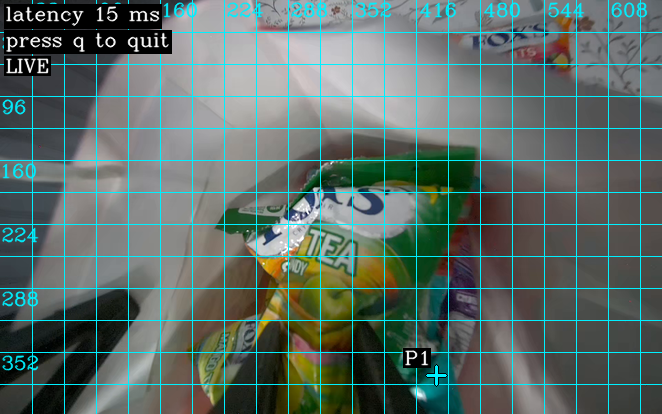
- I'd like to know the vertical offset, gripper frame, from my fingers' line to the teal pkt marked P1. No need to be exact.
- Approximately 5 millimeters down.
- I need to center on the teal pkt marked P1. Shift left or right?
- It's right for the teal pkt marked P1.
